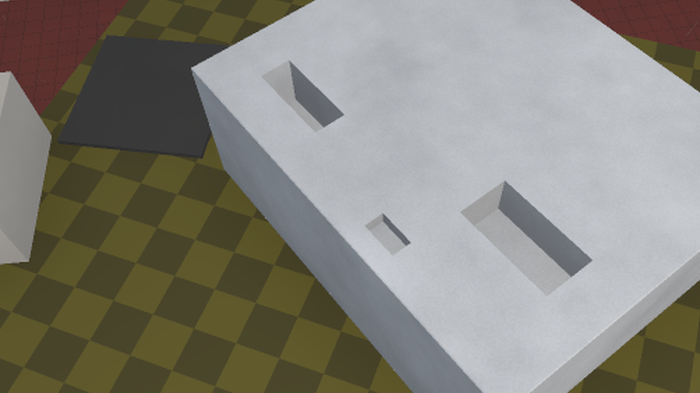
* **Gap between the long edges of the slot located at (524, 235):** 25 millimetres
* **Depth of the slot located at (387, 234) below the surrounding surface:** 6 millimetres
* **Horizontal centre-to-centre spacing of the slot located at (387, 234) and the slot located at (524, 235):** 54 millimetres
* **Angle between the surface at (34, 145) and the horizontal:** 90 degrees
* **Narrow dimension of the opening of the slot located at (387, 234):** 9 millimetres
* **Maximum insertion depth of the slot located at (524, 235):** 21 millimetres
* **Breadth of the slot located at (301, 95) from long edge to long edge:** 16 millimetres
